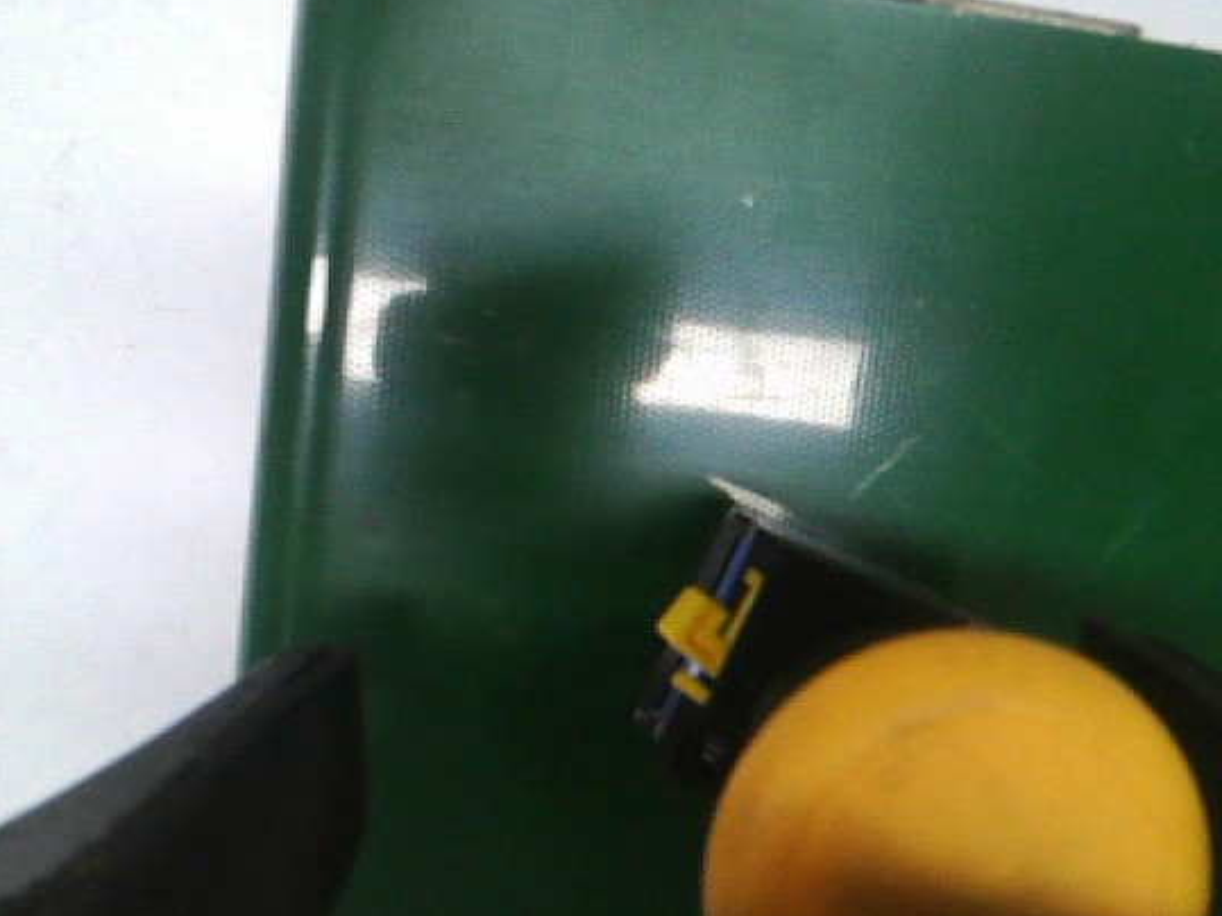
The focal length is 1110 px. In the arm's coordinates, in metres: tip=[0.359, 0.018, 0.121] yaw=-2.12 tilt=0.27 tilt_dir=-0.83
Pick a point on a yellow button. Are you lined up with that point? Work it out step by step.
Yellow button: at (953, 844)
Spot straight below the gripper: (714, 779)
Offset right in the picture: about 0.015 m
Offset up in the picture: about 0.008 m (measured in the arm's xy plane; from this camera angle, the point appears below the landing spot)
Picture right, in the arm's axes = (cos(yaw), sin(yaw)) = (cos(-2.12), sin(-2.12)) = (-0.522, -0.853)
Picture up, in the arm's axes = (-sin(yaw), cos(yaw)) = (0.853, -0.522)
Move = offset right * picture right + offset up * picture up = 0.015 * (-0.522, -0.853) + 0.008 * (0.853, -0.522) = (-0.001, -0.017) m
Goal = tip + move = (0.359, 0.018) + (-0.001, -0.017) = (0.358, 0.001) m
Distance to move = sqrt((-0.001)^2 + (-0.017)^2) = 0.017 m
Lined up (within 0.02 m)? 0.017 < 0.02, so yes
